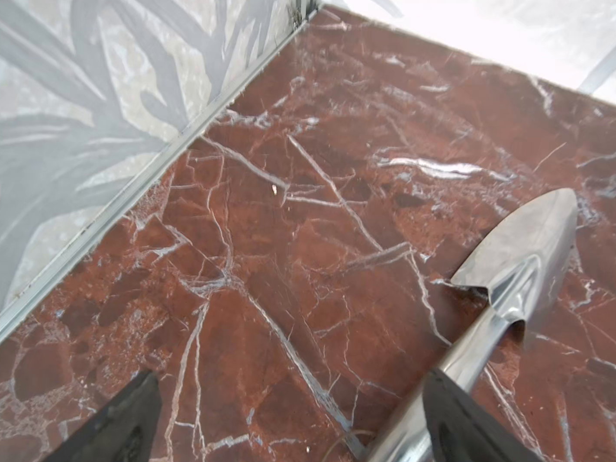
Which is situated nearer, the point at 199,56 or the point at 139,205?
the point at 139,205

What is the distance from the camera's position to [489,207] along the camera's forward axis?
27.2 cm

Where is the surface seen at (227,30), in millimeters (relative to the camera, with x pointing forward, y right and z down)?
(343, -100, -230)

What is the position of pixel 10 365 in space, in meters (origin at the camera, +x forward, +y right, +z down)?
(0.187, -0.202, 0.085)

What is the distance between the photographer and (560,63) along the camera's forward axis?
0.37 m

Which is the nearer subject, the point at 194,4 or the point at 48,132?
the point at 48,132

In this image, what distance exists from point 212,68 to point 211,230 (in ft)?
0.72

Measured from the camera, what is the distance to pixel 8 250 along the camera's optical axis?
23.0cm

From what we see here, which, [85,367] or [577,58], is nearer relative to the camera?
[85,367]

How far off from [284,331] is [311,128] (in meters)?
0.19

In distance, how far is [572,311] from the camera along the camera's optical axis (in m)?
0.24

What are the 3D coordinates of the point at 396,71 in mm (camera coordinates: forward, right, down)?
(348, 104, -178)

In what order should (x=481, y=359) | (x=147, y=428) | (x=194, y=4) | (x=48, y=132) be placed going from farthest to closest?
(x=194, y=4) → (x=48, y=132) → (x=481, y=359) → (x=147, y=428)

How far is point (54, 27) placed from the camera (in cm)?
19.3

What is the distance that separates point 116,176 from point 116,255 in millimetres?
109

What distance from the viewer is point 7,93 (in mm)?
186

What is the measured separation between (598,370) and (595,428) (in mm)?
37

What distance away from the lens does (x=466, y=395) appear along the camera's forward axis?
3.21 inches

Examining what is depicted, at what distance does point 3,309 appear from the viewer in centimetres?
24.6

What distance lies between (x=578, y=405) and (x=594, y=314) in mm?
68

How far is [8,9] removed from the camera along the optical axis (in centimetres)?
16.9

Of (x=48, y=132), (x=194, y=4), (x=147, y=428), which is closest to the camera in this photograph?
(x=147, y=428)

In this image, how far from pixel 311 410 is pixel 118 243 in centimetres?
18.9
